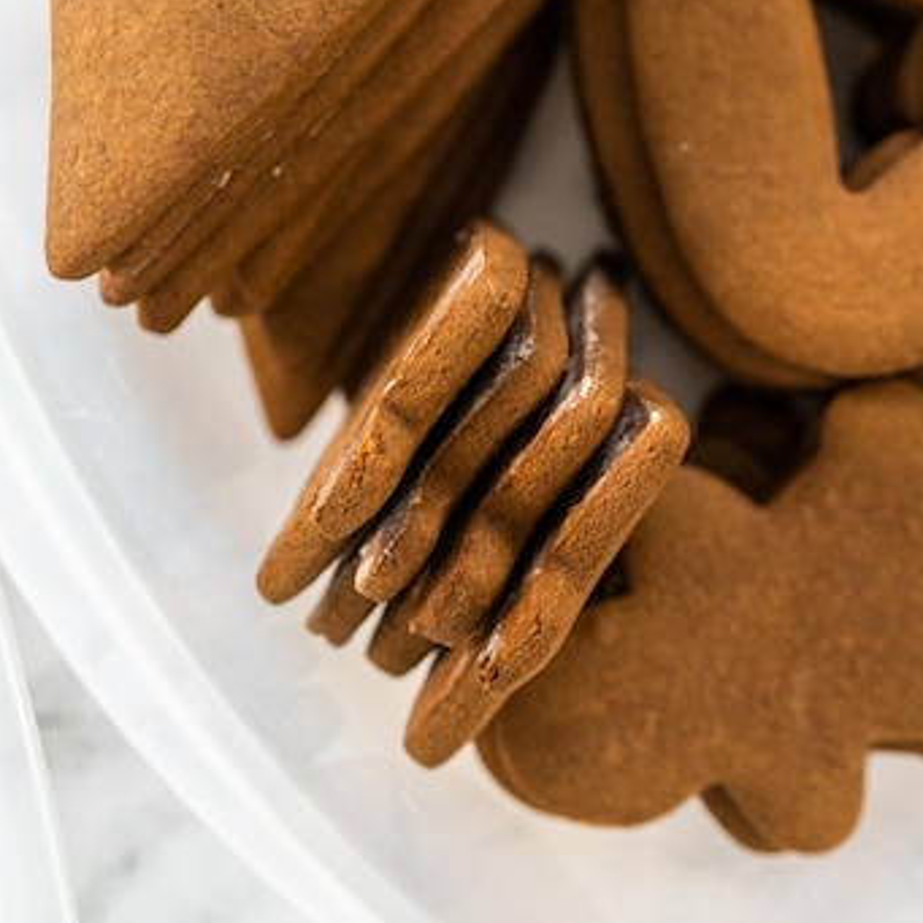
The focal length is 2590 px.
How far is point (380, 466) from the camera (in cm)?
31.0
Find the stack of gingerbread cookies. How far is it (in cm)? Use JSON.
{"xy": [483, 477], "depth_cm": 32.5}
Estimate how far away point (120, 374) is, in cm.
38.3
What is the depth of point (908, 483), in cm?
37.5
